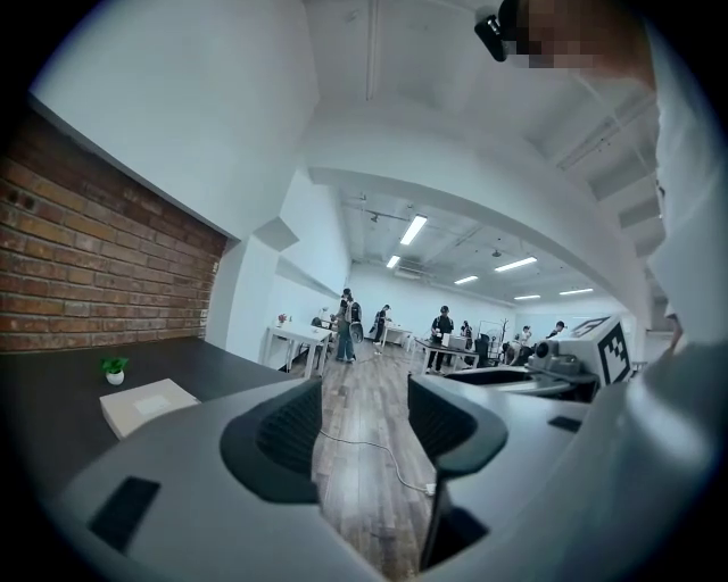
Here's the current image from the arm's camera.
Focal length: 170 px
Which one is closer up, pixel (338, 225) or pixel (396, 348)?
Between pixel (338, 225) and pixel (396, 348), the one that comes first in depth is pixel (338, 225).
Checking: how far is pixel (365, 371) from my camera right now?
From where the picture was taken, pixel (365, 371) is about 10.5 ft away.
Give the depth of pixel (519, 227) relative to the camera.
The camera is separated from pixel (519, 227) by 3.8 ft.
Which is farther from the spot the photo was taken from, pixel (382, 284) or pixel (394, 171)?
Between pixel (394, 171) and pixel (382, 284), the one that lies farther from the camera is pixel (382, 284).
